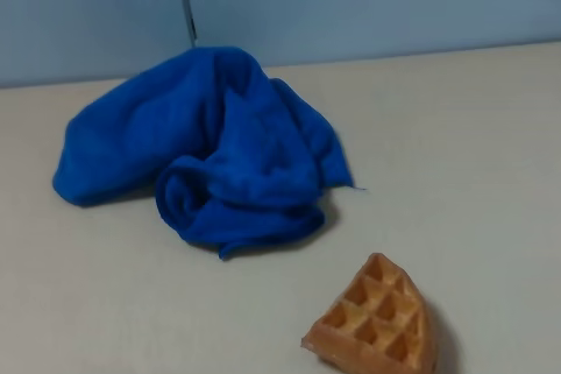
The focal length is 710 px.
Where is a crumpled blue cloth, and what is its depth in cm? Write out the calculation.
Position in the image: (208, 146)
Edge pixels: (92, 103), (327, 188)
Span in the image = sqrt((327 - 92)**2 + (188 - 103)**2) = 250 px
Physical span ~ 18.3 cm
Distance = focal length * physical span / span in the image = 710 * 18.3 / 250 = 52.0 cm
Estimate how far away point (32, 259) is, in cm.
49.9
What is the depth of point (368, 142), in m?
0.585
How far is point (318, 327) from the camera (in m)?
0.423
